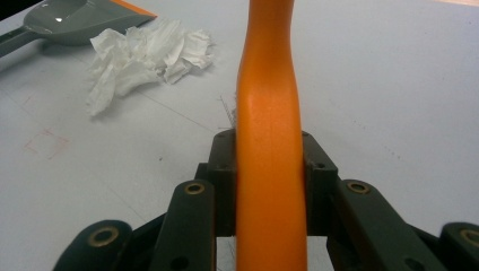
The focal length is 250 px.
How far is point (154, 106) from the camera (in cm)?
25.9
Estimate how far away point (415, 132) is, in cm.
19.7
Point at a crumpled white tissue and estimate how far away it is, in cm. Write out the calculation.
Position in the image: (147, 51)
Edge pixels: (91, 77), (202, 30)
Size in pixels = √((202 − 91)² + (77 − 30)²) = 121 px
Real size ≈ 13.7 cm
Distance = focal length × real size ÷ size in pixels = 250 × 13.7 ÷ 121 = 28.3 cm
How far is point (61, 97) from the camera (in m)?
0.292
